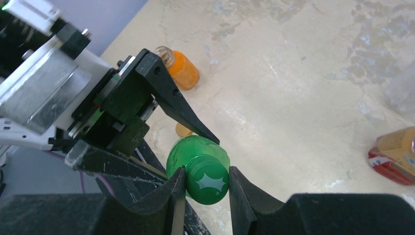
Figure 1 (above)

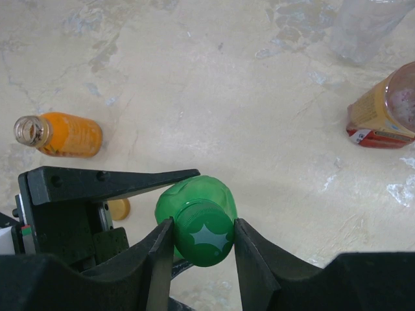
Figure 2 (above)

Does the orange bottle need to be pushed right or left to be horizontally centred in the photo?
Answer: right
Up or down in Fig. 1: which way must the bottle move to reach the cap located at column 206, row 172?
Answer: down
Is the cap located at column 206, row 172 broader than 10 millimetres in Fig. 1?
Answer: yes
